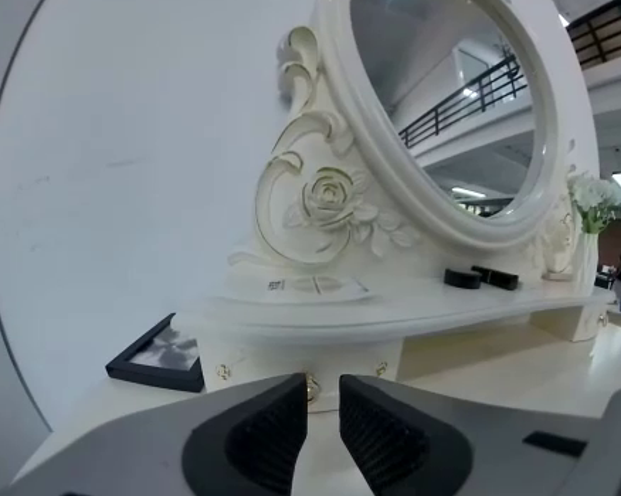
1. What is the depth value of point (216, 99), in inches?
roughly 10.5 in
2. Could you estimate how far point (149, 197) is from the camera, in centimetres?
roughly 27.8 cm
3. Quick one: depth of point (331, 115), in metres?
roughly 0.235 m
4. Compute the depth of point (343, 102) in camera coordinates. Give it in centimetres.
roughly 23.1 cm
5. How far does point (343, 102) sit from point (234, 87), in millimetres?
roughly 159 mm
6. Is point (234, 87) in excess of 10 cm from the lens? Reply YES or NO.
YES
